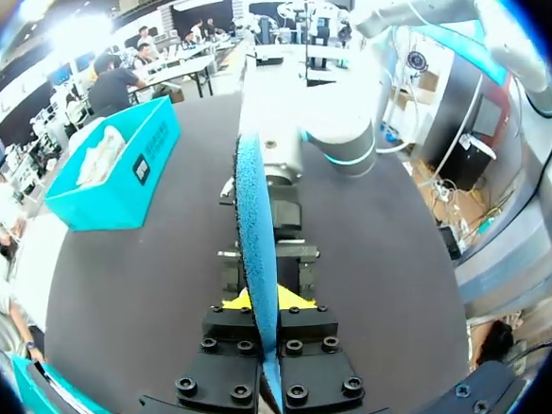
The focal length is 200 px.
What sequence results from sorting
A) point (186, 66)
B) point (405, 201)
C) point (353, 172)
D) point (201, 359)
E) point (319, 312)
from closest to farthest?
point (201, 359) < point (319, 312) < point (353, 172) < point (405, 201) < point (186, 66)

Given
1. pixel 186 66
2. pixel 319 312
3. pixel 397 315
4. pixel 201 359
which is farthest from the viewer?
pixel 186 66

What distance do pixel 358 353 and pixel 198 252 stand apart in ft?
1.016

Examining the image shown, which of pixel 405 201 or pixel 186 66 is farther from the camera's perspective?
pixel 186 66

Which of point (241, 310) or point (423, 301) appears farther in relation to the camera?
point (423, 301)

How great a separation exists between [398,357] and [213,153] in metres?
0.591

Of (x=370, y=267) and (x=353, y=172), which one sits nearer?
(x=370, y=267)

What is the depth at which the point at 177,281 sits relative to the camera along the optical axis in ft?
0.949

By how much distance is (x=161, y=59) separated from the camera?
6.391ft

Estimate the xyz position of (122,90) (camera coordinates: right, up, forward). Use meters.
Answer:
(-1.224, 0.952, 1.040)

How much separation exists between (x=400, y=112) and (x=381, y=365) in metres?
2.036

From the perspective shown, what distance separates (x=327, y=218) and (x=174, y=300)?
0.305 meters

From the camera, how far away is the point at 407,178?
1.411 ft

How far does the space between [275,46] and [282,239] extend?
7.327 ft

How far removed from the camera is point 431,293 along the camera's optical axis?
259 mm

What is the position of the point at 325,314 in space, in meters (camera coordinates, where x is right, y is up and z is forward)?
(0.023, -0.048, 0.079)

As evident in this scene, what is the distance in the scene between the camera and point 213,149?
0.498 m

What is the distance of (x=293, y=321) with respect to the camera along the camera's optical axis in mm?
74

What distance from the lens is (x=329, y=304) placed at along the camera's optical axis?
269mm

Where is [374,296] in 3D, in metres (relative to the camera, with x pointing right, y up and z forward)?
(0.160, -0.143, 0.271)

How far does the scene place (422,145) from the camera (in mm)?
1483

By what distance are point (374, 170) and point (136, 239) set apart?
0.561 m

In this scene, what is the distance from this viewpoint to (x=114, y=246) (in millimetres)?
321
